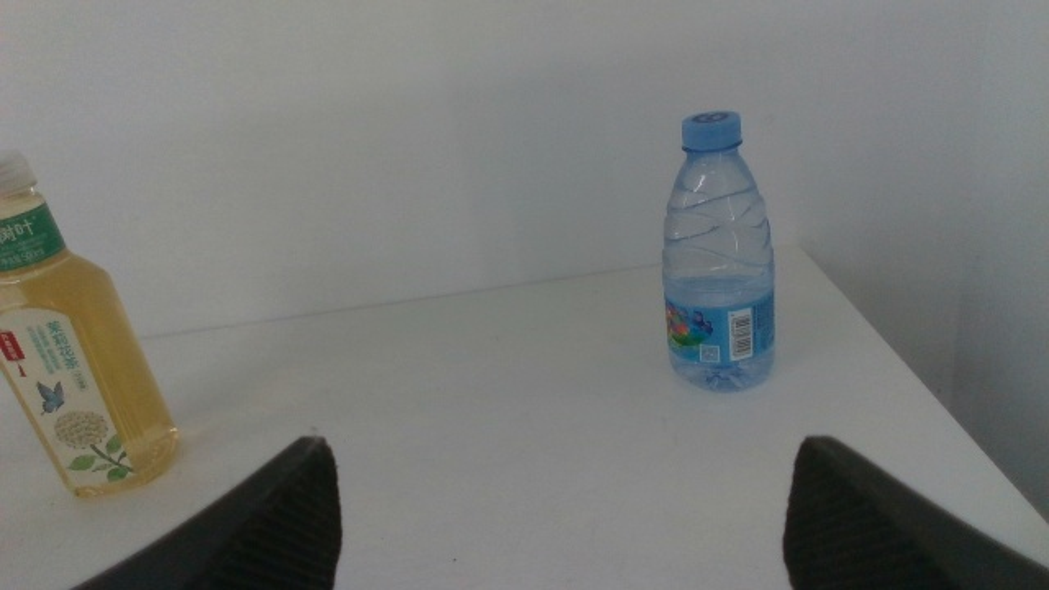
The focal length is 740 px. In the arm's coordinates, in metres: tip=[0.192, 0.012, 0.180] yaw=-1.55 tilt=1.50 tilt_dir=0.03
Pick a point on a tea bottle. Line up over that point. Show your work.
Tea bottle: at (74, 377)
Spot straight below the gripper: below the picture
Offset right in the picture ≈ -0.282 m
Offset up in the picture ≈ 0.272 m
Picture right, in the arm's axes = (cos(yaw), sin(yaw)) = (cos(-1.55), sin(-1.55)) = (0.021, -1.000)
Picture up, in the arm's axes = (-sin(yaw), cos(yaw)) = (1.000, 0.021)
Move = offset right × picture right + offset up × picture up = -0.282 × (0.021, -1.000) + 0.272 × (1.000, 0.021) = (0.266, 0.288) m
Target = tip + move = (0.192, 0.012) + (0.266, 0.288) = (0.458, 0.300) m
Length of the move = √(0.266² + 0.288²) = 0.392 m
Lined up to begin with (within 0.02 m)? 0.392 ≥ 0.02, so no
